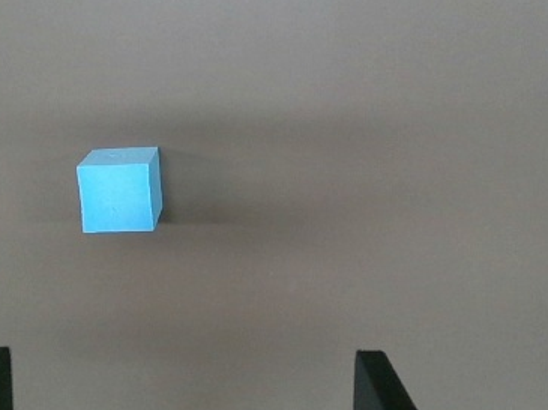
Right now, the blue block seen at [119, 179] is 0.332m from the gripper tips.
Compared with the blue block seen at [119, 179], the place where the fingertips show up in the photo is lower.
